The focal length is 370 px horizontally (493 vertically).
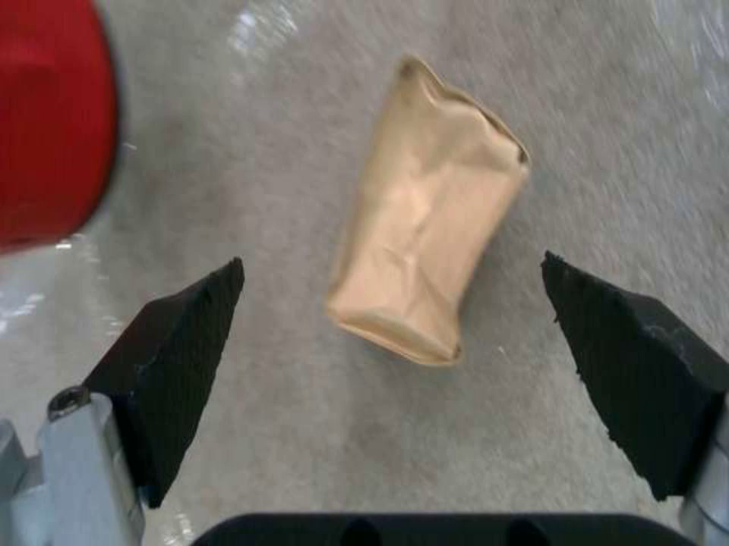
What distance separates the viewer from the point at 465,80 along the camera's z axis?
0.286 metres

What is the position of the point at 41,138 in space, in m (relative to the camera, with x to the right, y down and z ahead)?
(-0.206, -0.064, 0.232)

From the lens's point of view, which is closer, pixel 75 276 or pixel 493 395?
pixel 493 395

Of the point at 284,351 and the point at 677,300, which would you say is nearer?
the point at 677,300

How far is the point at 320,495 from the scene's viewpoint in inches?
13.02

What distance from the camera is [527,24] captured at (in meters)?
0.271

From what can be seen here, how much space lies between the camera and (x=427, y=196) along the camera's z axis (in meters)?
0.222

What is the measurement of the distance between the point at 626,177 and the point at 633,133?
23mm

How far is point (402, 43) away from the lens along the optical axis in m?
0.299

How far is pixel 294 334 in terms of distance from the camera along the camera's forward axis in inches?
13.19

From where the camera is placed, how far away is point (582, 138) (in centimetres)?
26.3

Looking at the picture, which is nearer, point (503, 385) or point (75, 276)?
point (503, 385)

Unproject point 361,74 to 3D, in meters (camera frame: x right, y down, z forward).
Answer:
(-0.004, -0.125, 0.310)

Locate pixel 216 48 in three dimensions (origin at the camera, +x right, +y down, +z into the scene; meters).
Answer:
(-0.143, -0.161, 0.352)

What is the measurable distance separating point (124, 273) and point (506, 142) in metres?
0.388

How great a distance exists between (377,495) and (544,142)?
249 millimetres

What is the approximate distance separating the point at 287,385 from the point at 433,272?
0.593ft

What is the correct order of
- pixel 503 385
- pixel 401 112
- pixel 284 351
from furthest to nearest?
pixel 284 351
pixel 503 385
pixel 401 112

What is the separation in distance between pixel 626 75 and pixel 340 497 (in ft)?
1.081

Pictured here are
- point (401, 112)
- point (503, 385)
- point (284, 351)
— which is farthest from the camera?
point (284, 351)

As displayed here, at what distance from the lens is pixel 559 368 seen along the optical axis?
27.1 cm

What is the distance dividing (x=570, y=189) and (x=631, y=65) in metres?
0.072

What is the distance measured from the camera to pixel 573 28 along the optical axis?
0.262 meters
